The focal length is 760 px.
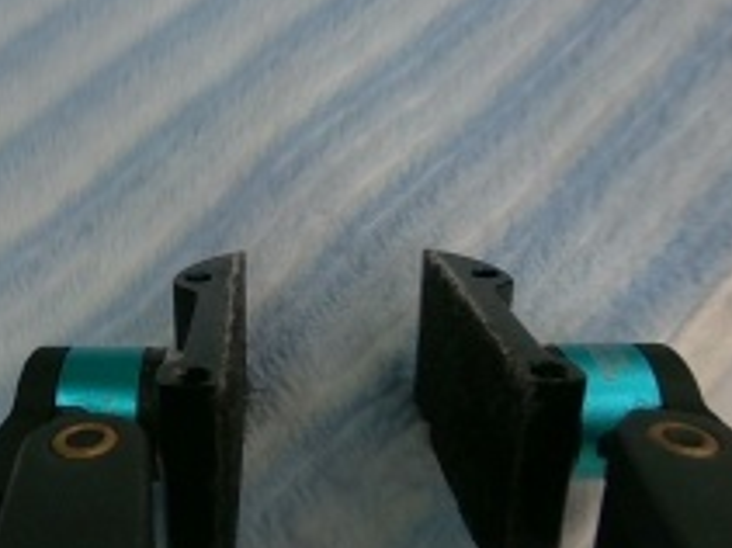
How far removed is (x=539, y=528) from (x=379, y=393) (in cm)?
4.0

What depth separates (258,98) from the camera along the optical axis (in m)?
0.138

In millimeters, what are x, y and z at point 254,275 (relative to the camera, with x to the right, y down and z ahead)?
(-17, 0, 115)

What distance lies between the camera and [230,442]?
7.2 centimetres

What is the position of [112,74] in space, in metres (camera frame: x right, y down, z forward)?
(-0.048, -0.038, 0.139)

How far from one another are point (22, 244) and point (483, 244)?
77mm

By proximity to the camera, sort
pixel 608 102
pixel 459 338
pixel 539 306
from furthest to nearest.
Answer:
pixel 608 102
pixel 539 306
pixel 459 338

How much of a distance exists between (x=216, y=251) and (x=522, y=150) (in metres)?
0.057

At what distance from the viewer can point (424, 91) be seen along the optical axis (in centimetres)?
14.2

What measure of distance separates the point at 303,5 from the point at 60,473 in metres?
0.118

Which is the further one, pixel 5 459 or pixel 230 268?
pixel 230 268

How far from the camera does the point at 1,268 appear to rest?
119mm

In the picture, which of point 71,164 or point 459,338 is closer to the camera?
point 459,338

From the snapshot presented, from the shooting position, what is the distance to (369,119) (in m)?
0.138

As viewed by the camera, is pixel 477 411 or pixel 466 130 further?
pixel 466 130

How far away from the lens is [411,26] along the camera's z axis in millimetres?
150

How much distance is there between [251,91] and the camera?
139mm

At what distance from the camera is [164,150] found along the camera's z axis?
5.19 inches

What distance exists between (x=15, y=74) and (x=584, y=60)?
0.108 metres

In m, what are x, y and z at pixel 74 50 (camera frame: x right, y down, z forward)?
(-0.057, -0.044, 0.142)

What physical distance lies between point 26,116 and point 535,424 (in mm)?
108

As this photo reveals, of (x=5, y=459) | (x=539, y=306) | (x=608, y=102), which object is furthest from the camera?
(x=608, y=102)

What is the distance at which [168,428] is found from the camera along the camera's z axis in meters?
0.067
